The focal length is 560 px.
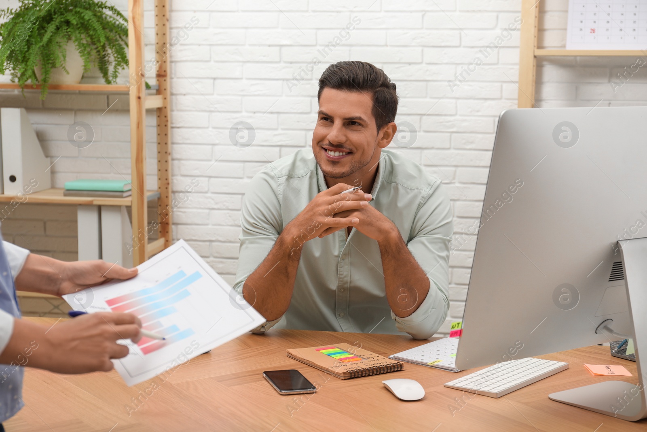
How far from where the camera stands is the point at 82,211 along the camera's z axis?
7.87ft

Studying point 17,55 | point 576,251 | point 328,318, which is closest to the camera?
point 576,251

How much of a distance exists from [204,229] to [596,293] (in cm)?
198

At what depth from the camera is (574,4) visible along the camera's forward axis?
87.7 inches

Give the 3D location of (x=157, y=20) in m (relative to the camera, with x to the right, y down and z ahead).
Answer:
(-0.74, -0.87, 2.49)

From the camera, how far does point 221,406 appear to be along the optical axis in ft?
3.11

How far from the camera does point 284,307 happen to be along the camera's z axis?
4.78ft

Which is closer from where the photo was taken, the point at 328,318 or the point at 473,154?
the point at 328,318

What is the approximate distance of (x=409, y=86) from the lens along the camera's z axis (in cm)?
244

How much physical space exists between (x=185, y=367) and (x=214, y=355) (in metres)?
0.08

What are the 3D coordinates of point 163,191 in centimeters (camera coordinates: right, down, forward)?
(-74, -11, 259)

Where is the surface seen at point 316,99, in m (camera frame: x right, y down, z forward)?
(-0.03, -0.52, 2.50)

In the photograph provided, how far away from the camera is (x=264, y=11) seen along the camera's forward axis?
2475mm

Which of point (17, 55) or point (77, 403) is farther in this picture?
point (17, 55)

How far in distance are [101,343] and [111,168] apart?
2.08 metres

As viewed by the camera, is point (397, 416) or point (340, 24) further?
point (340, 24)

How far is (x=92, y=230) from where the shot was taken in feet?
7.88

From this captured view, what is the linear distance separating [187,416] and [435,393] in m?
0.44

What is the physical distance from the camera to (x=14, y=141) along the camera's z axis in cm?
234

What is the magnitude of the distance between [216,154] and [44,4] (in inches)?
36.0

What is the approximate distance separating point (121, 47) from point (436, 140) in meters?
1.40

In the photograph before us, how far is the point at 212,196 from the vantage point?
2.61 meters

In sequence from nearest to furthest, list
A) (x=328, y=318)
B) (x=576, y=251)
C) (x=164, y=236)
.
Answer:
(x=576, y=251) < (x=328, y=318) < (x=164, y=236)
